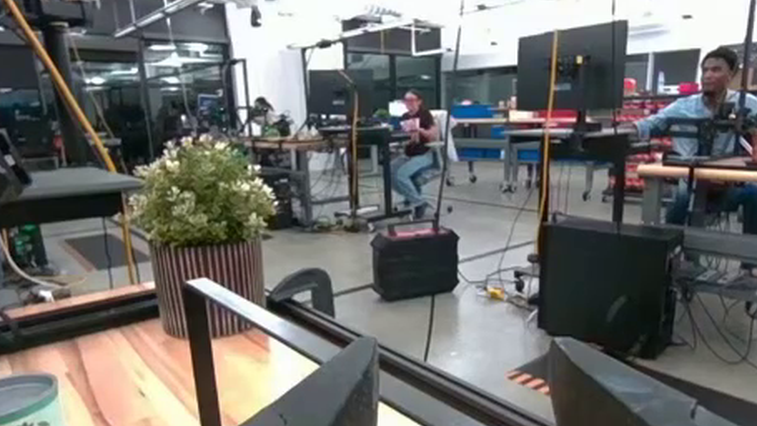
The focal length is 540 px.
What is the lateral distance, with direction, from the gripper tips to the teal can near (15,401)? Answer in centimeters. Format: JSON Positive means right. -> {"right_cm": -28.5}
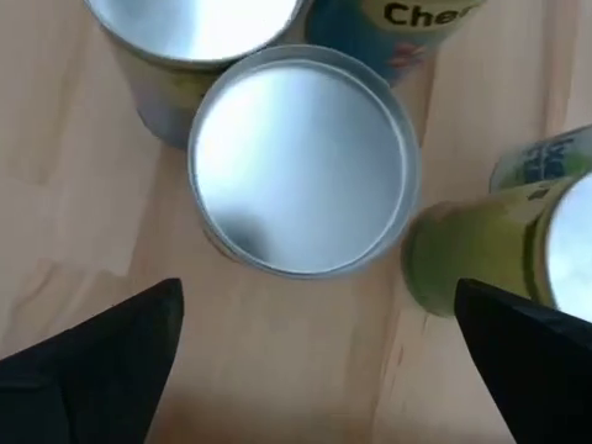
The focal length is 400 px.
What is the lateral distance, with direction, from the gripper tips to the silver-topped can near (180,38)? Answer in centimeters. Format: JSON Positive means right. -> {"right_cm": -4.0}
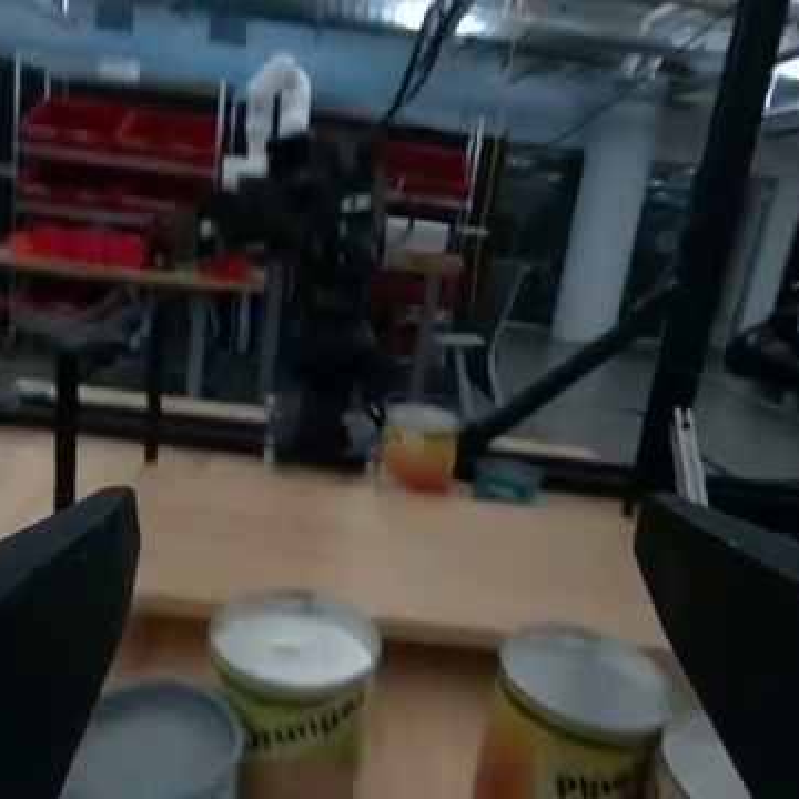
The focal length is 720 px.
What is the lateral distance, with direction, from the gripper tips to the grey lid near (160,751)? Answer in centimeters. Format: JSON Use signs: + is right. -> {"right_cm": -7.1}
